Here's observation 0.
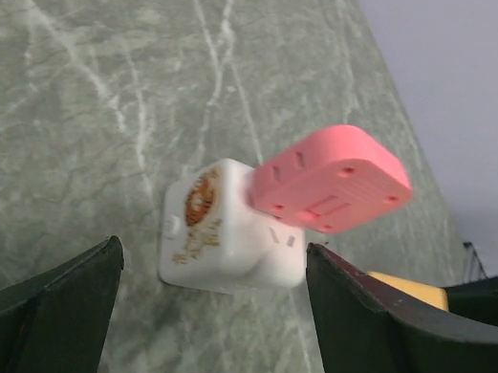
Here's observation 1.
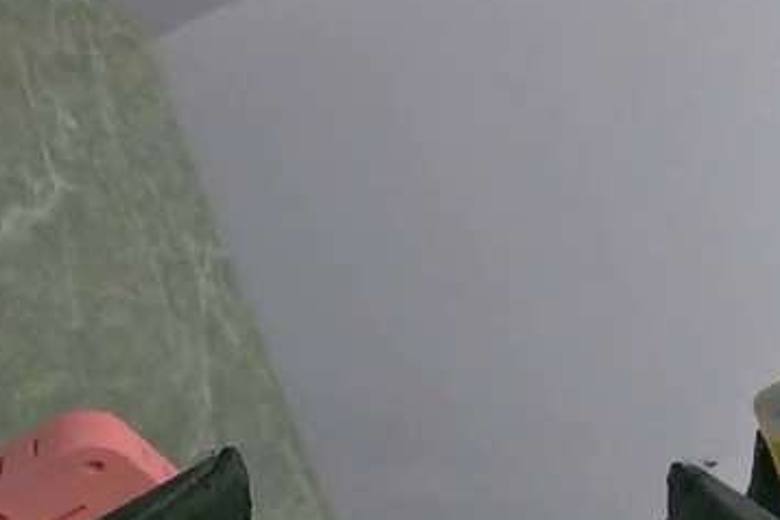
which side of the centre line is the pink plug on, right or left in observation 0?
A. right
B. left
A. right
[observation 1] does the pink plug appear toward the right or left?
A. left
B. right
A. left
